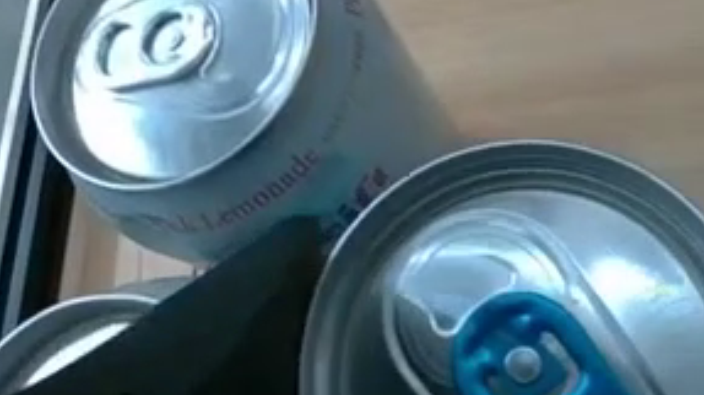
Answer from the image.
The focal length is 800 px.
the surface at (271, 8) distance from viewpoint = 132mm
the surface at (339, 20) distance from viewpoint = 133mm
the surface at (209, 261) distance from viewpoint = 143mm
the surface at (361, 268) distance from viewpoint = 98mm
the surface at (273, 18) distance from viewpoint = 131mm
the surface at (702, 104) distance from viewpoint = 222mm
